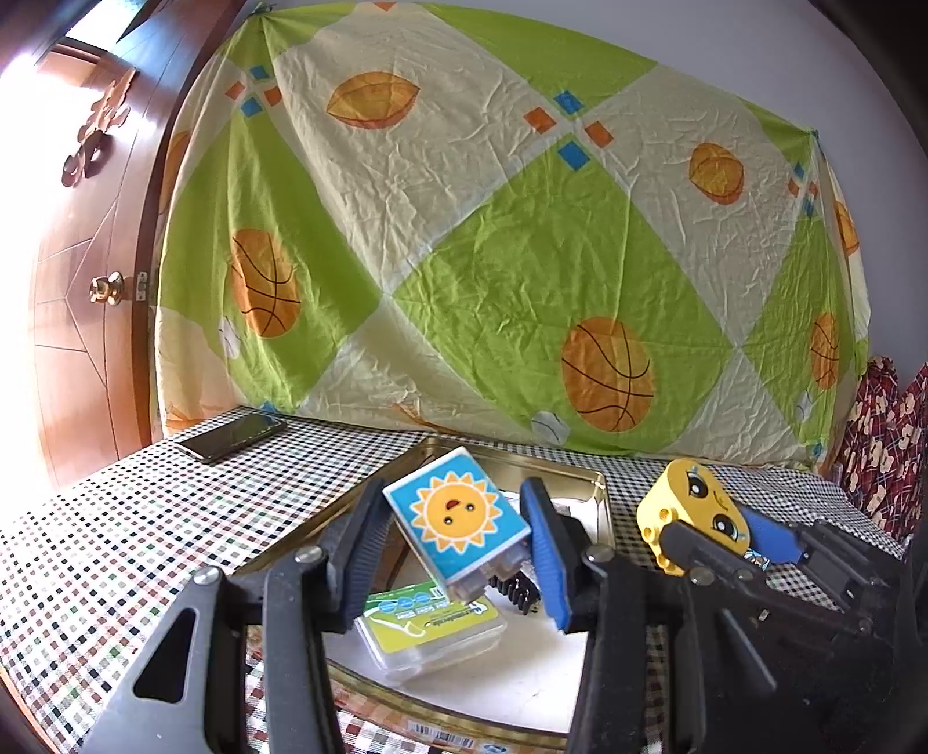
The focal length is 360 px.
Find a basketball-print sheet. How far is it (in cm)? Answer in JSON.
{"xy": [493, 244], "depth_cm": 42.7}
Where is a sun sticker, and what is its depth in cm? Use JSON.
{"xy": [456, 519], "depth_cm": 10.1}
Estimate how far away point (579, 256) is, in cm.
42.5
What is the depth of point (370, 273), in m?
0.46
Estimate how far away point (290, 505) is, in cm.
29.9
